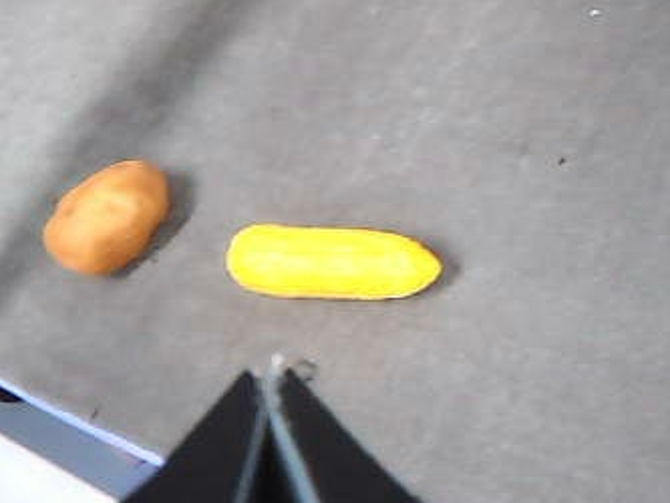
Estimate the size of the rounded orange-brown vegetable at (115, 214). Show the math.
True size ≈ 9.2 cm
Opposite edges: (54, 256), (166, 181)
Size in pixels = sqrt((166 - 54)^2 + (256 - 181)^2) = 135 px
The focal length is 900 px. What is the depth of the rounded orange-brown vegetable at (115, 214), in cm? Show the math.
Depth = focal length * true size / size in pixels = 900 * 9.2 / 135 = 61.3 cm
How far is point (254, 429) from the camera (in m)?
0.109
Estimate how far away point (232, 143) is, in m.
0.665
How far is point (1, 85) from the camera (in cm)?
82.1
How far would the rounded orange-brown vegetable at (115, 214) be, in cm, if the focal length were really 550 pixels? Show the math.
Depth = focal length * true size / size in pixels = 550 * 9.2 / 135 = 37.5 cm
